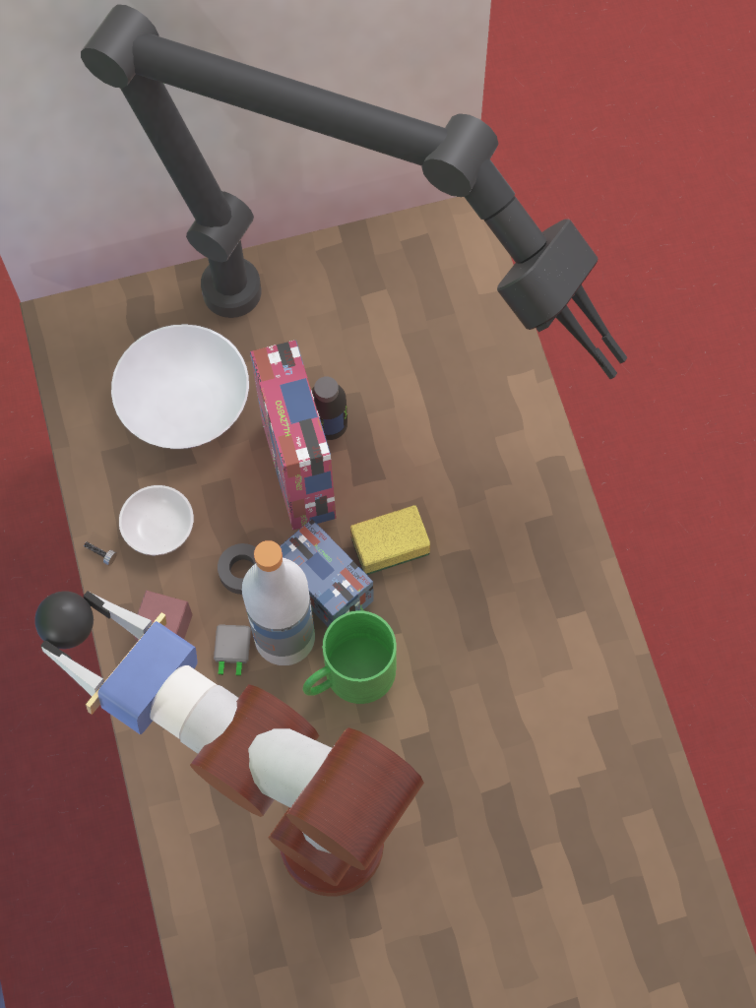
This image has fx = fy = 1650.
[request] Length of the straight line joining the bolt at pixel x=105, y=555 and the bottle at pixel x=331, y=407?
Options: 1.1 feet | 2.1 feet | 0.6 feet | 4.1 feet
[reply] 1.1 feet
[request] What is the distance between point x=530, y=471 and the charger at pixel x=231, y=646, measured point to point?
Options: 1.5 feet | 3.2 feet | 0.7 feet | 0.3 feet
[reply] 1.5 feet
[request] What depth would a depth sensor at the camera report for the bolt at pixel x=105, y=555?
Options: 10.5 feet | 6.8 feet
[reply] 6.8 feet
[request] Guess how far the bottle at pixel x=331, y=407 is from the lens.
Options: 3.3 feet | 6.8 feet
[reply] 6.8 feet
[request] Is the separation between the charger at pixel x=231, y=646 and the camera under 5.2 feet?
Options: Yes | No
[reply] No
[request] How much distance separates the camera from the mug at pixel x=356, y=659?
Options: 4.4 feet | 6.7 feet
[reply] 6.7 feet
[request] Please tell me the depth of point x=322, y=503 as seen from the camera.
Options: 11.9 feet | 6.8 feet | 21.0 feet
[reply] 6.8 feet
